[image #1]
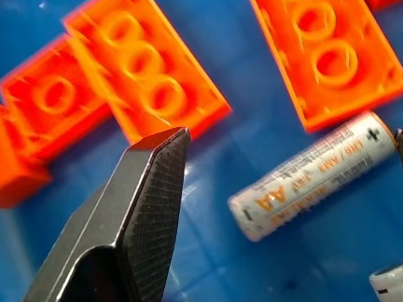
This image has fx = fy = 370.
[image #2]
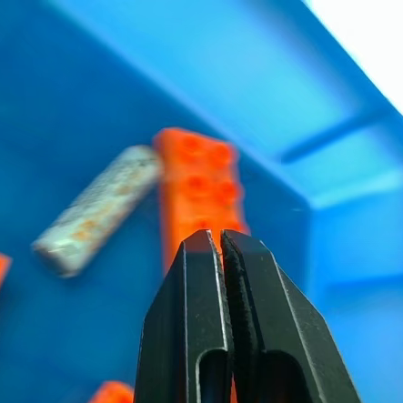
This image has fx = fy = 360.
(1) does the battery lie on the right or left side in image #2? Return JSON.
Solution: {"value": "left"}
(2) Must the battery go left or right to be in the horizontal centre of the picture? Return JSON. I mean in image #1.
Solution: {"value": "left"}
